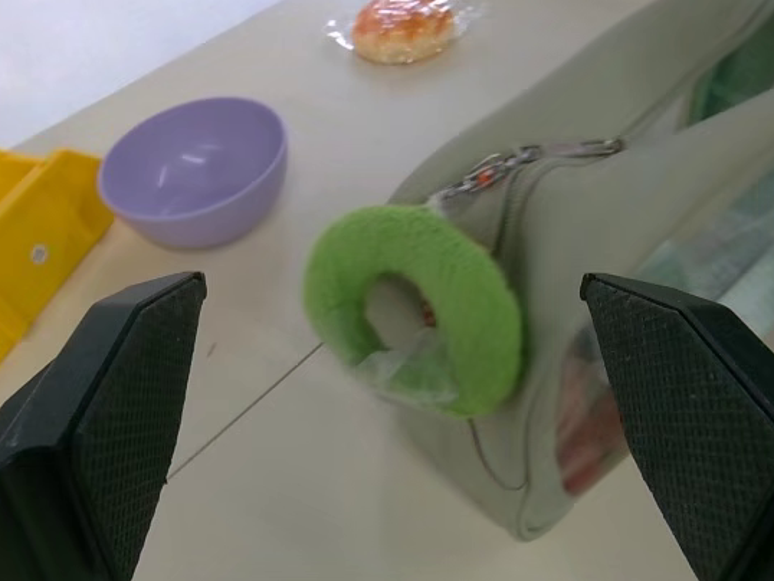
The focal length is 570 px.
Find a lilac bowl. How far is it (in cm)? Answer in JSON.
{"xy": [194, 174], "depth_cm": 43.1}
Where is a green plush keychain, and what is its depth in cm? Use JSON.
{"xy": [412, 243], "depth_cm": 16.4}
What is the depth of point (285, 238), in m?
0.393
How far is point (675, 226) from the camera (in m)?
0.153
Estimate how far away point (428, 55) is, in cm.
52.9
